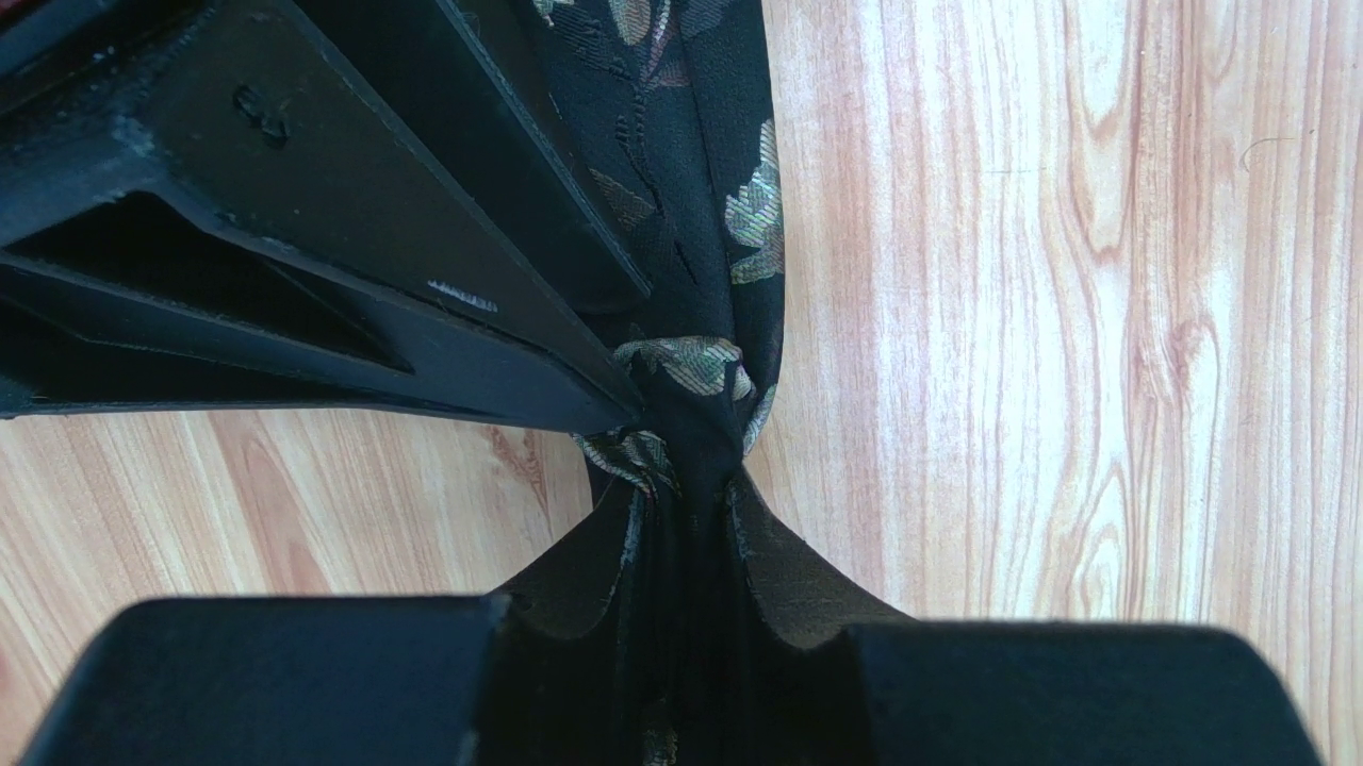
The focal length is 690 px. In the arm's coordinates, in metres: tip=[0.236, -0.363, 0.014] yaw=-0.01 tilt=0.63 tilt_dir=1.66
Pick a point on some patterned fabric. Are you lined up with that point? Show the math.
Patterned fabric: at (651, 62)
Where the gripper would land if lowered straight down: (687, 477)
Error right in the picture: about -0.009 m
Error up in the picture: about 0.084 m
Picture right, in the arm's axes = (cos(yaw), sin(yaw)) = (cos(-0.01), sin(-0.01)) = (1.000, -0.010)
Picture up, in the arm's axes = (-sin(yaw), cos(yaw)) = (0.010, 1.000)
Move = error right * picture right + error up * picture up = -0.009 * (1.000, -0.010) + 0.084 * (0.010, 1.000) = (-0.008, 0.084) m
New position = tip + move = (0.236, -0.363) + (-0.008, 0.084) = (0.228, -0.279) m
Distance to move = sqrt((-0.008)^2 + 0.084^2) = 0.084 m
Lined up (within 0.02 m)? 0.084 >= 0.02, so no
